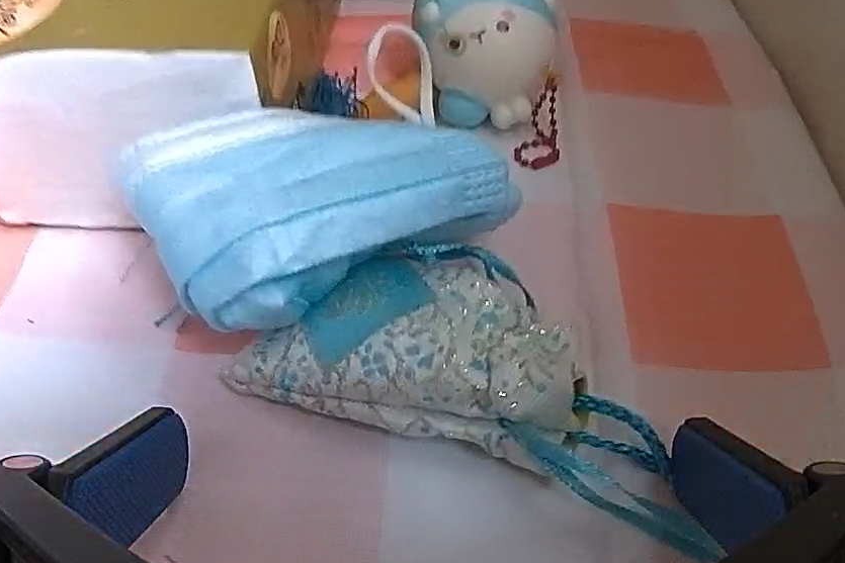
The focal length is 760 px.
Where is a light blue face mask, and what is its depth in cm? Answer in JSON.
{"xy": [258, 211], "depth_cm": 14.6}
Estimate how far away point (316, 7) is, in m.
0.24
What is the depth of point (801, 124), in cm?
25.0
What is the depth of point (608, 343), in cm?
17.8
